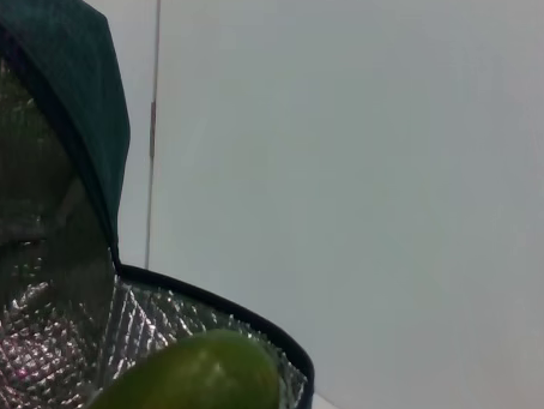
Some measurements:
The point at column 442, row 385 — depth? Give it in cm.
35.9 cm from the camera.
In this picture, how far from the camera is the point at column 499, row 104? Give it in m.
Roughly 0.306 m from the viewpoint.
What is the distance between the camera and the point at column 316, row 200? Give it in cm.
39.5 cm or so.
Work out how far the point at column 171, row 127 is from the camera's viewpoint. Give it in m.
It's 0.478 m away.
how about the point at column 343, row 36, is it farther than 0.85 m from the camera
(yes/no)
No.
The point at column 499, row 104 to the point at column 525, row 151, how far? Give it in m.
About 0.023 m.
